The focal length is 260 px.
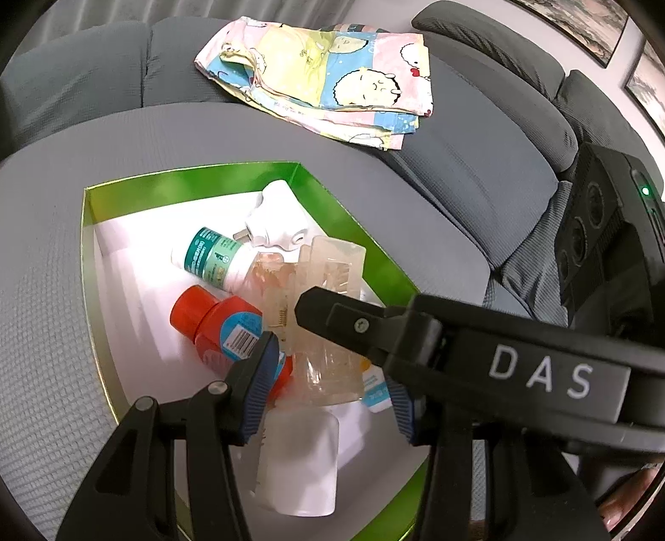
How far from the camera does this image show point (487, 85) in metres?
0.503

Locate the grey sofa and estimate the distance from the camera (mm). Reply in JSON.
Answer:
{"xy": [472, 174], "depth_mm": 506}

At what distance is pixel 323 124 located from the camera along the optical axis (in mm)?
544

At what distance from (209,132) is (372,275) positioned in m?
0.369

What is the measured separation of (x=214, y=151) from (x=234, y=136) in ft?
0.242

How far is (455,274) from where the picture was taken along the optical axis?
41.0 cm

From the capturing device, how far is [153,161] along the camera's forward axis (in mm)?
263

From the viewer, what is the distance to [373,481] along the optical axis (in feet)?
0.482

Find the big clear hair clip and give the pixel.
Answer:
(325, 366)

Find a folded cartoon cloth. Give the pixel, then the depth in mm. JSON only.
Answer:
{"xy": [328, 76], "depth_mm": 541}

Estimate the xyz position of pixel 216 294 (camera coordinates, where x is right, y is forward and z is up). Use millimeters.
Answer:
(-93, 194, -19)

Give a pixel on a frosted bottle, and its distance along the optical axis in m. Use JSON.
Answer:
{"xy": [299, 458], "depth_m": 0.105}

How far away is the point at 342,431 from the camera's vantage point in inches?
6.56

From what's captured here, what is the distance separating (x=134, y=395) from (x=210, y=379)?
0.057m

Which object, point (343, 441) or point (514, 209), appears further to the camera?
point (514, 209)

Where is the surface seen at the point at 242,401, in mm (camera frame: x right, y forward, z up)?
(-28, 69, -40)

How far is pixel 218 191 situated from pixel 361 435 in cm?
23.3

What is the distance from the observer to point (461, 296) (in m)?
0.380

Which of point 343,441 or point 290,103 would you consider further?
point 290,103

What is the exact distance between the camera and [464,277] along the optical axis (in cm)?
42.3

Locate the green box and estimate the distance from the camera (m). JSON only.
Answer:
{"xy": [197, 178], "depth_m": 0.179}

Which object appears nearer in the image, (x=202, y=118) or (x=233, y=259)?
(x=233, y=259)

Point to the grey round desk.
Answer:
(36,271)
